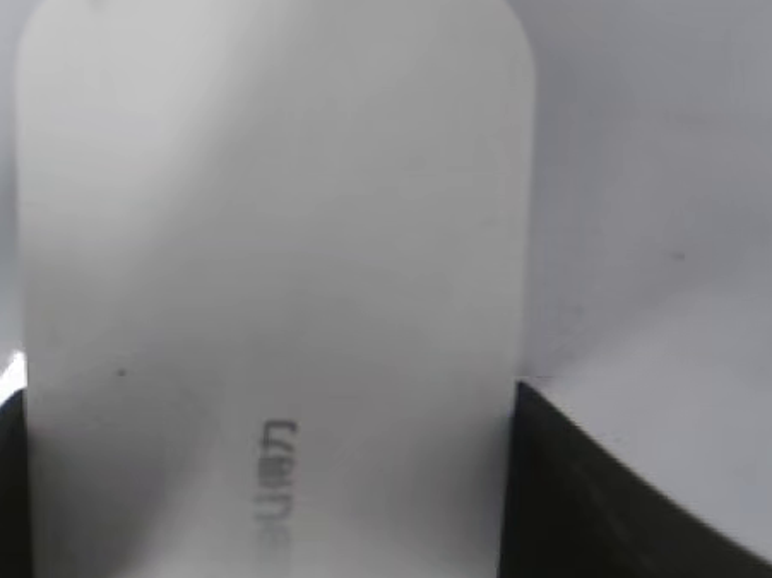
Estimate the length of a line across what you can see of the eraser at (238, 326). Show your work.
Actual size ≈ 6.3 cm
Endpoints: (24, 326), (522, 326)
Apparent size = 522 - 24 = 498 px
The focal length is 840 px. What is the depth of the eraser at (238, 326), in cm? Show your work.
Depth = focal length · actual size / apparent size = 840 · 6.3 / 498 = 10.6 cm
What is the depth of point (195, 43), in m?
0.100
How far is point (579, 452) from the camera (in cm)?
9.6
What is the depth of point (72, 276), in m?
0.104
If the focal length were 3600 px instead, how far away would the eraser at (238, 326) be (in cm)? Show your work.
Depth = focal length · actual size / apparent size = 3600 · 6.3 / 498 = 45.5 cm
